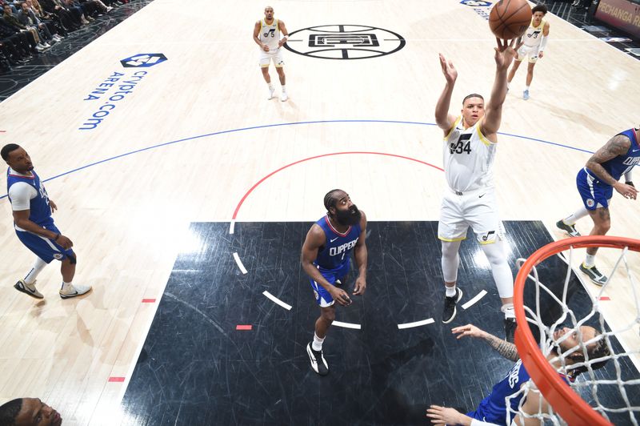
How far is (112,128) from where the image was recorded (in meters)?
7.79

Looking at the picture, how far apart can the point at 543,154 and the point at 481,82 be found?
303 centimetres

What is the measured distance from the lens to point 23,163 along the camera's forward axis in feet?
12.2

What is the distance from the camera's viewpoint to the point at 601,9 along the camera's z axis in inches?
516

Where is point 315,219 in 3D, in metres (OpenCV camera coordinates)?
(-0.06, 0.08, 5.48)

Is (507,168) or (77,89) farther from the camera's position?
(77,89)

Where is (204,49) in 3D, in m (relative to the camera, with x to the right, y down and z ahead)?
(-3.18, -4.50, 11.41)

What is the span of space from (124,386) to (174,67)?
336 inches

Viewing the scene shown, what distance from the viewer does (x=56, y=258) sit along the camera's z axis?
13.7ft

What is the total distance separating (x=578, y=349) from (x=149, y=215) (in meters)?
5.14

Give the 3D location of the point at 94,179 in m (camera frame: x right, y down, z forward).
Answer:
(-3.50, -0.51, 6.43)

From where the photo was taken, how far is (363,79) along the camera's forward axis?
30.9 feet

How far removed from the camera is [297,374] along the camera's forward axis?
3.71 metres

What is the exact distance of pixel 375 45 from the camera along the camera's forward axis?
37.2 ft

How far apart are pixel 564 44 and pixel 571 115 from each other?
484cm

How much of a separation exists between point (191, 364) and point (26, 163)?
234 centimetres

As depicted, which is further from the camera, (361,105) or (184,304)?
(361,105)

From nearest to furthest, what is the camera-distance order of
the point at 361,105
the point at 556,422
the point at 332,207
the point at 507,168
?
the point at 556,422 < the point at 332,207 < the point at 507,168 < the point at 361,105

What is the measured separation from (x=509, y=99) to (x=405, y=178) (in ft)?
12.5

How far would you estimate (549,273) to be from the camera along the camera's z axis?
4.58 m

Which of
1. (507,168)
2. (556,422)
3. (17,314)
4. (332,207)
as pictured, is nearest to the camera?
(556,422)

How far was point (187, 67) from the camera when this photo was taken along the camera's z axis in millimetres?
10242

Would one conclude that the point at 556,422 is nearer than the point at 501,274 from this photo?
Yes
